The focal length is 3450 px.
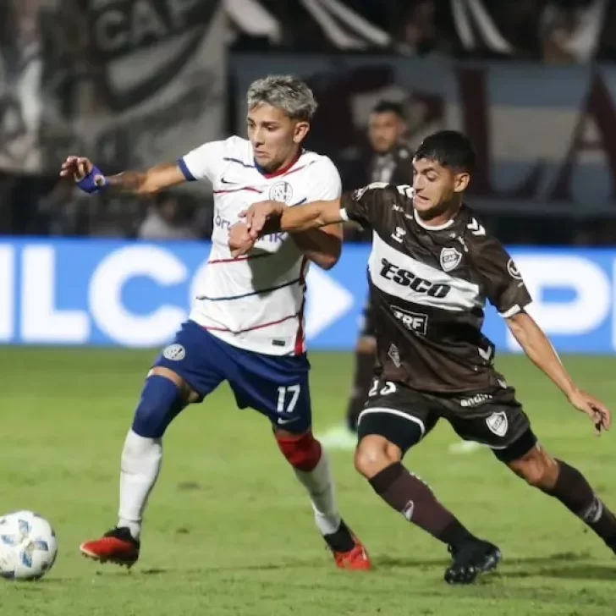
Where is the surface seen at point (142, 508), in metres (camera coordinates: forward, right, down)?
(13.55, -0.65, 0.79)

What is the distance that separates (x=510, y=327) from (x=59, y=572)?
2.17 metres

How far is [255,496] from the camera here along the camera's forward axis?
18047mm

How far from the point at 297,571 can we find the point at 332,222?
5.15 feet

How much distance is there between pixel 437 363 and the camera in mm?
13219

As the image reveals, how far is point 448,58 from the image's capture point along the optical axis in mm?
34781

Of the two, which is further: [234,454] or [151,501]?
[234,454]

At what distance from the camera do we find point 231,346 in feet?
45.4

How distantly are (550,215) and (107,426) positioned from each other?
12215 millimetres

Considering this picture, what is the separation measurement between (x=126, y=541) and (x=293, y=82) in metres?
1.95

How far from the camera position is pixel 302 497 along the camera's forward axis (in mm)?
18109

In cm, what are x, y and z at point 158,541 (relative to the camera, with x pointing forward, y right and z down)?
(1540, -67, 104)

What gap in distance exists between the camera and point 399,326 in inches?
524

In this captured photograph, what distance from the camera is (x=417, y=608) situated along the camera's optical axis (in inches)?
475

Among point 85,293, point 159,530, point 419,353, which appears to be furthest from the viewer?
point 85,293

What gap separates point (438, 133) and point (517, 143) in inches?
872

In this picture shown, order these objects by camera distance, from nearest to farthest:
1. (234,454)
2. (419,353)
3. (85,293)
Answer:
(419,353), (234,454), (85,293)

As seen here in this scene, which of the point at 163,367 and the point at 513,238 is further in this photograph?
the point at 513,238

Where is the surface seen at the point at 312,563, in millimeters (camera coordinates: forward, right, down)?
(14484, 20, 1071)

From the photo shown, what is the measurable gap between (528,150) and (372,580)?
21.8 meters

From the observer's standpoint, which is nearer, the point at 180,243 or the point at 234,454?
the point at 234,454

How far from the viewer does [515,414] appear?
1325cm

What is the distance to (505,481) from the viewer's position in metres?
19.5
